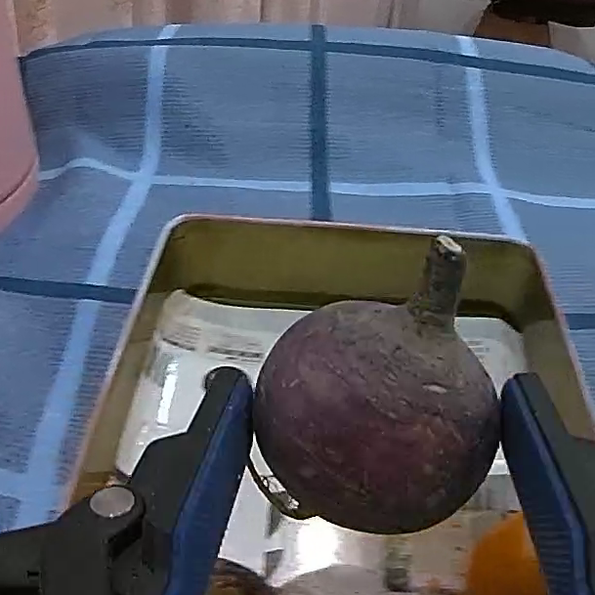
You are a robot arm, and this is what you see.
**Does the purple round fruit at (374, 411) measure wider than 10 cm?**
no

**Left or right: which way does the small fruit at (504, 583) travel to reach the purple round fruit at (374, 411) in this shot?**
left

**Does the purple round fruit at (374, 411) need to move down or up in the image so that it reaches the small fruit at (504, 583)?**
down

